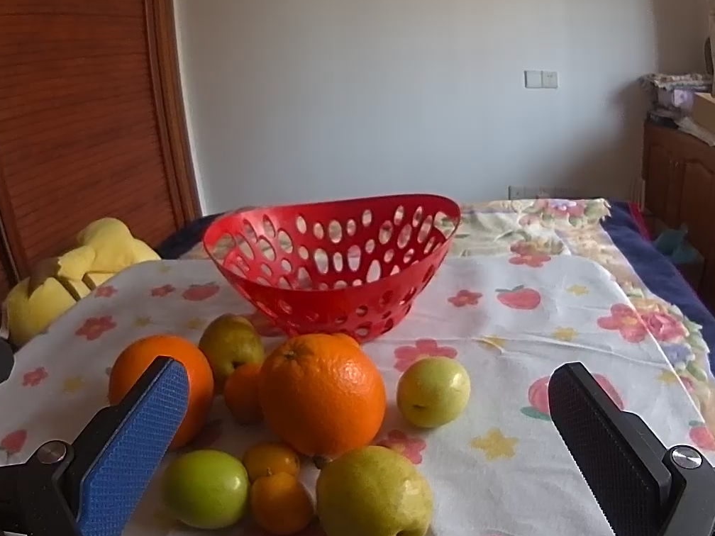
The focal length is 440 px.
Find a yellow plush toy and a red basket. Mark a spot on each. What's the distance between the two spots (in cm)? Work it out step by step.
Yellow plush toy: pixel (106, 249), depth ≈ 77.6 cm
Red basket: pixel (335, 266), depth ≈ 51.5 cm
Difference in the image plane ≈ 49.5 cm
Depth difference = 77.6 - 51.5 = 26.1 cm
Distance = sqrt(difference in the image plane^2 + depth difference^2) = sqrt(49.5^2 + 26.1^2) = 56.0 cm
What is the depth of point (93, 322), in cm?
45.5
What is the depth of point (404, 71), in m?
2.09
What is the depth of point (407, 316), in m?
0.44
